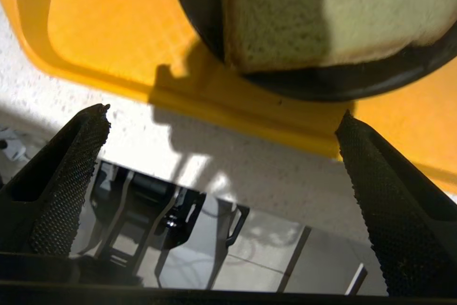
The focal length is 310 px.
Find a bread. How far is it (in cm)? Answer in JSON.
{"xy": [315, 14], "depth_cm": 17.4}
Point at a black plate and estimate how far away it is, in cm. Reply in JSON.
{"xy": [340, 83], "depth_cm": 17.6}
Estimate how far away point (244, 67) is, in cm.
17.8
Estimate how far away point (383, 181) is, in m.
0.09
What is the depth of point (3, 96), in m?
0.23
